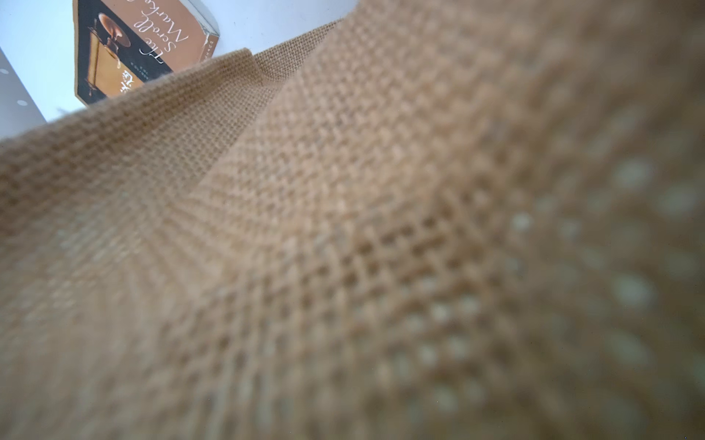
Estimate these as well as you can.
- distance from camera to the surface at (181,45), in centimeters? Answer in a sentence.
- The estimated depth of the surface at (181,45) from the camera is 26.1 centimeters.
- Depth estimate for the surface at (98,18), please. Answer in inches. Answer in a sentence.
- The estimated depth of the surface at (98,18) from the camera is 10.7 inches.
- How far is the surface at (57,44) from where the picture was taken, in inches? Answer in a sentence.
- From where the picture was taken, the surface at (57,44) is about 13.5 inches away.
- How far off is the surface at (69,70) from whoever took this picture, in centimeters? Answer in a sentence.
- The camera is separated from the surface at (69,70) by 35.5 centimeters.
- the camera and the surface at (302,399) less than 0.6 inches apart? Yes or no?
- no
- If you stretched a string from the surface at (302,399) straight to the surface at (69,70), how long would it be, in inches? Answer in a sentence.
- A string stretched from the surface at (302,399) to the surface at (69,70) would measure 21.9 inches.
